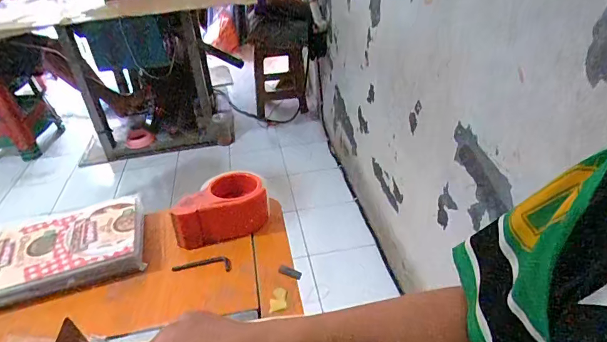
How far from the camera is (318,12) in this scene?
7.829 feet

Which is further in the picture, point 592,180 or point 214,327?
point 214,327

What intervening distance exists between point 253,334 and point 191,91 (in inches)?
99.62

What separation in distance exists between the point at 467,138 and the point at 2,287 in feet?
2.779

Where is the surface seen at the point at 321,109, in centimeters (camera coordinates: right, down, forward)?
(12.3, -42.6, 278.2)

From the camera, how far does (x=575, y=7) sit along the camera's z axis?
0.656 meters

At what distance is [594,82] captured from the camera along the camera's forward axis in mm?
533

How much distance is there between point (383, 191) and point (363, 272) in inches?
16.04

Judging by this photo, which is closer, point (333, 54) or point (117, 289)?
point (117, 289)

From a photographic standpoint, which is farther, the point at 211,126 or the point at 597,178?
the point at 211,126

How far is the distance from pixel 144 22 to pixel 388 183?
6.111 feet

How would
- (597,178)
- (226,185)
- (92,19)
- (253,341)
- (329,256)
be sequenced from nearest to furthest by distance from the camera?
1. (597,178)
2. (253,341)
3. (226,185)
4. (329,256)
5. (92,19)

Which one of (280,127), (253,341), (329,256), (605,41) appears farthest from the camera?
(280,127)

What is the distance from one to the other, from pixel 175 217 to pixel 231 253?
91 mm

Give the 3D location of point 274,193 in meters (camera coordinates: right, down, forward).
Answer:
(-0.166, 0.130, 2.302)

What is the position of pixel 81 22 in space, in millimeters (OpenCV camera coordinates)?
(-1341, -892, 2428)

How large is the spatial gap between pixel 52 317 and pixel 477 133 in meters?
0.815

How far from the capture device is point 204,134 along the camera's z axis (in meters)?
2.790

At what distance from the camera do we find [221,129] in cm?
283.0

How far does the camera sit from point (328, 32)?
2454 millimetres

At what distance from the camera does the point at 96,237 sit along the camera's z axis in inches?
22.25

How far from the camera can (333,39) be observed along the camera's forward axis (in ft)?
7.852

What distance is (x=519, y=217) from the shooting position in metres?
0.339
